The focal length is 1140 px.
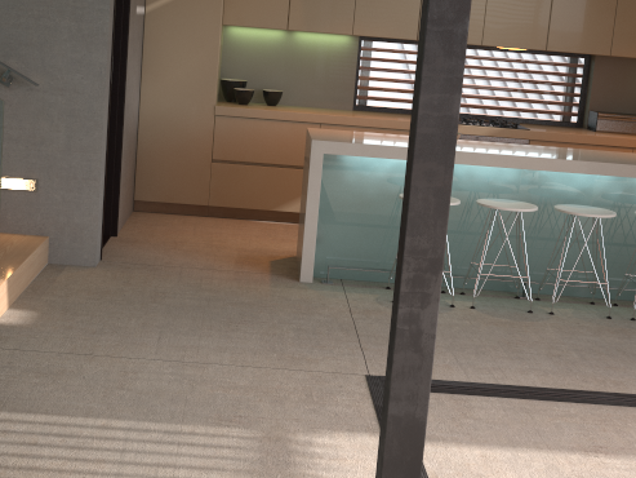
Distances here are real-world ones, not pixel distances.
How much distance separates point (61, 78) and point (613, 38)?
4654 mm

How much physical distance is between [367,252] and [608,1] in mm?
3379

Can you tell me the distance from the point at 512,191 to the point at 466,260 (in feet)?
1.73

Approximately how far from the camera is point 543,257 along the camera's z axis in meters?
7.40

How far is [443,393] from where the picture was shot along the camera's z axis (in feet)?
17.4

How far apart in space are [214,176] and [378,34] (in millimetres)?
1744

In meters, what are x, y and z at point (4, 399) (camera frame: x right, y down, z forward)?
(-1.28, 0.66, 4.64)

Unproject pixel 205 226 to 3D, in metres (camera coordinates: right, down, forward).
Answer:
(-0.87, -0.10, 8.75)

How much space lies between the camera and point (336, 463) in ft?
14.1

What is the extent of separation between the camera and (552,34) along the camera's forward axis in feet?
30.3

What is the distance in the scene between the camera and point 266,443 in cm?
443

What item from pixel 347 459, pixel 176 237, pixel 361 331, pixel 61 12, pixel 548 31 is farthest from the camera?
pixel 548 31

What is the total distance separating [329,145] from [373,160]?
35 cm

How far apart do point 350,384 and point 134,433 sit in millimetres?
1204

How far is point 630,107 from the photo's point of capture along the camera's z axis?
32.0 feet

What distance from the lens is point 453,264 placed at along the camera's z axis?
739cm

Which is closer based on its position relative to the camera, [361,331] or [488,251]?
[361,331]

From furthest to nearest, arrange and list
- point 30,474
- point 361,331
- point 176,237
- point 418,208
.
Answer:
1. point 176,237
2. point 361,331
3. point 30,474
4. point 418,208

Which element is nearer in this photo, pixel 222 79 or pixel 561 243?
pixel 561 243

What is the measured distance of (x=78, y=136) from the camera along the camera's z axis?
695 cm

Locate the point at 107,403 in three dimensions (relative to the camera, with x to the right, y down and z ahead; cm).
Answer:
(-87, 68, 470)

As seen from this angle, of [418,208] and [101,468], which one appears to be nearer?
[418,208]

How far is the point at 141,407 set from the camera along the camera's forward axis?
469cm
